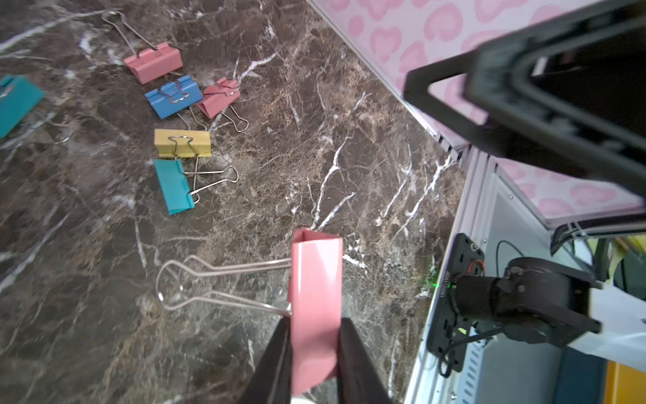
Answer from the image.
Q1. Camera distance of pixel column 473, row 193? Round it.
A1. About 18 in

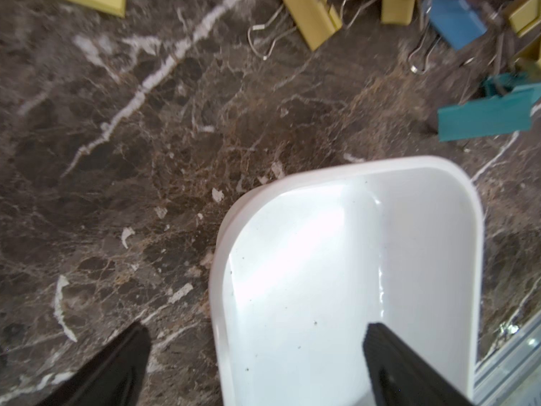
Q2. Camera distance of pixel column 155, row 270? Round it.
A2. About 6 in

